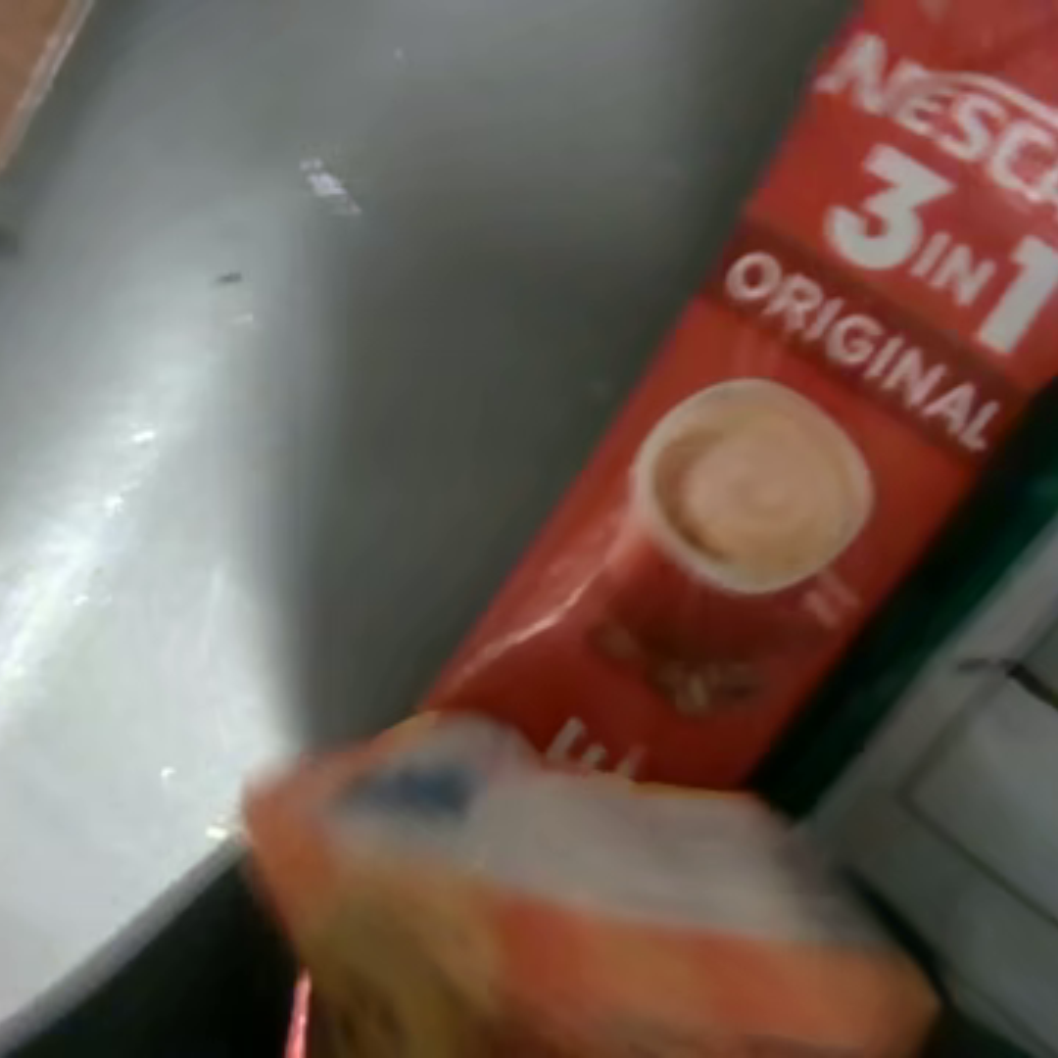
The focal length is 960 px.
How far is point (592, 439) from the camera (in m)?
0.093
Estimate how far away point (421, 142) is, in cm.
9.1
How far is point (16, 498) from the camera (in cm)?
10.5
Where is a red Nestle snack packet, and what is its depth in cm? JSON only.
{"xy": [1027, 142], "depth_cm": 6.7}
